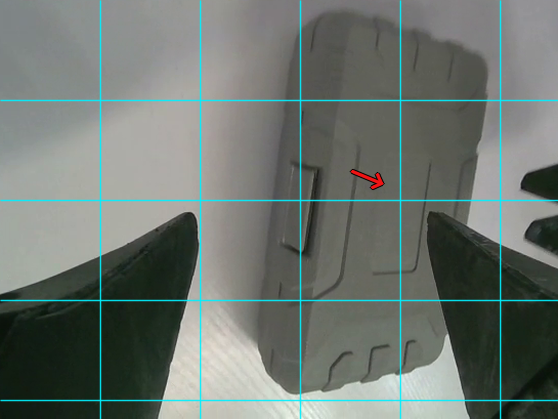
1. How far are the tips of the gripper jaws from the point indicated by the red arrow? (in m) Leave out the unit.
0.070
